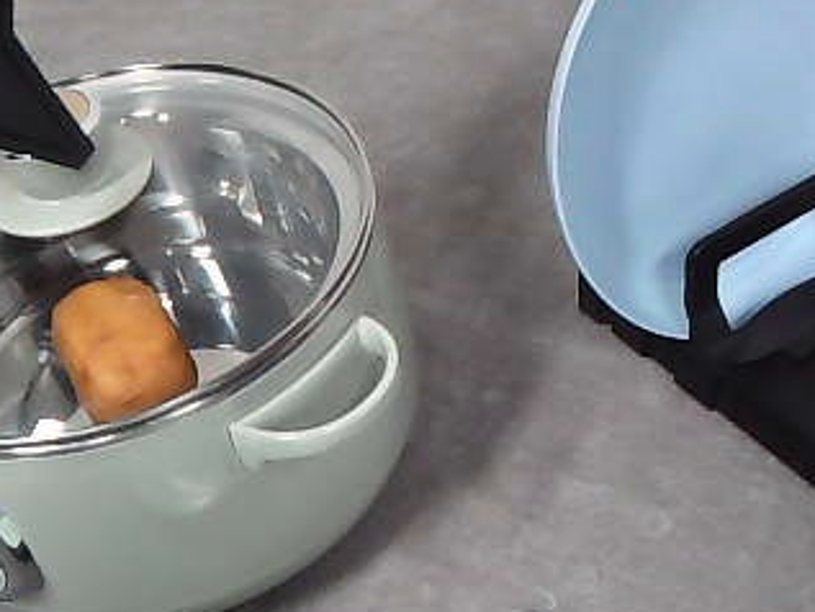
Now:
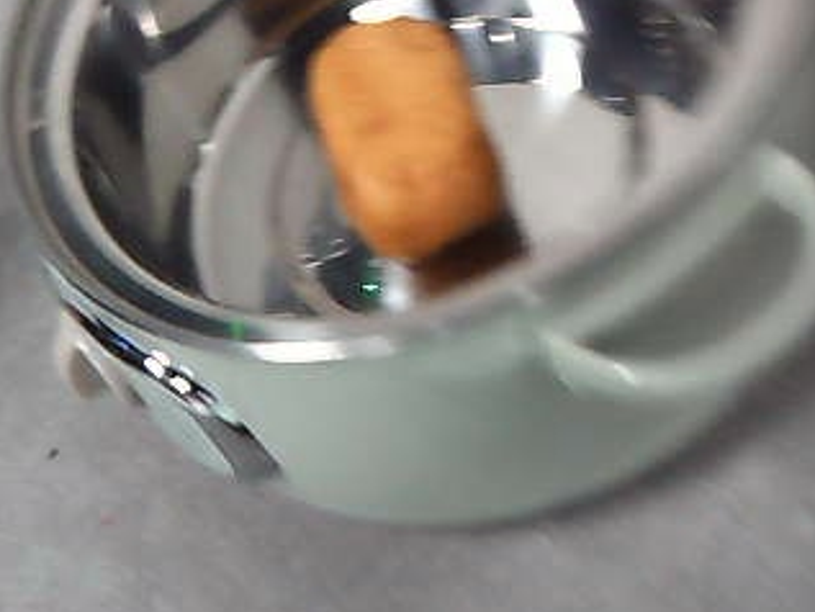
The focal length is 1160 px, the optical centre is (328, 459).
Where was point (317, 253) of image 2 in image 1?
hidden
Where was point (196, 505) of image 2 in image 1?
out of view
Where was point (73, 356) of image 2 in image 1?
out of view
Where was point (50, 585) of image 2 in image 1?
out of view
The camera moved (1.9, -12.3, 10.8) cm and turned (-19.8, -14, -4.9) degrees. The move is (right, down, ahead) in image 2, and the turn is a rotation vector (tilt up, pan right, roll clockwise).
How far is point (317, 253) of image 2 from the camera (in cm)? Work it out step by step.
Match in image 1: hidden, so can't triangulate
Depth by eye ~ 40.4 cm
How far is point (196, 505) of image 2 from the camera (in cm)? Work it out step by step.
Match in image 1: out of view, so can't triangulate
Depth by eye ~ 43.3 cm
